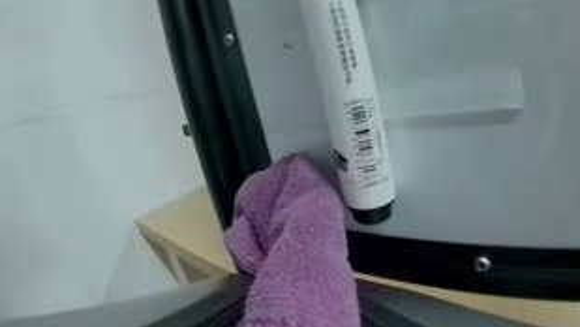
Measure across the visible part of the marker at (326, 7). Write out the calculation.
Real size: about 1.5 cm
Opposite edges: (303, 14), (353, 1)
Size in the image = sqrt((353 - 303)^2 + (14 - 1)^2) = 52 px
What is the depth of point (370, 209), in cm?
9.1
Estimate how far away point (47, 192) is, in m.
0.374
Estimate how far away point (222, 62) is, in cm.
12.6
